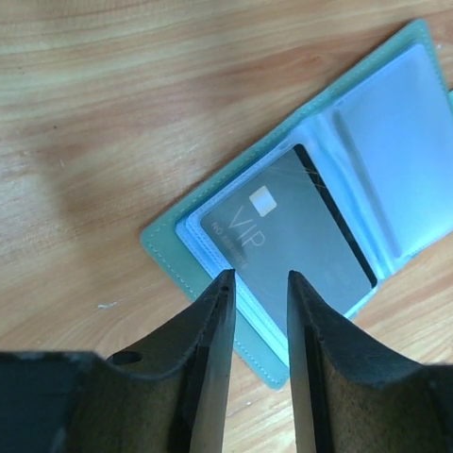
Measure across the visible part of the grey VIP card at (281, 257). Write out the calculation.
Actual size ≈ 5.3 cm
Edge pixels: (246, 284), (339, 214)
Apparent size = √((339 - 246)² + (284 - 214)²) = 116 px
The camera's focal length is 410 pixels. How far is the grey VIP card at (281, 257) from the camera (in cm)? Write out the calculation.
Distance from the camera = focal length × actual size / apparent size = 410 × 5.3 / 116 = 18.7 cm
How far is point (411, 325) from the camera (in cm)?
24.0
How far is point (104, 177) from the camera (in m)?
0.15
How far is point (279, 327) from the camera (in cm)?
18.9
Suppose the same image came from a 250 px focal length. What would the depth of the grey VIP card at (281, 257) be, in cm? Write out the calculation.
Distance from the camera = focal length × actual size / apparent size = 250 × 5.3 / 116 = 11.4 cm
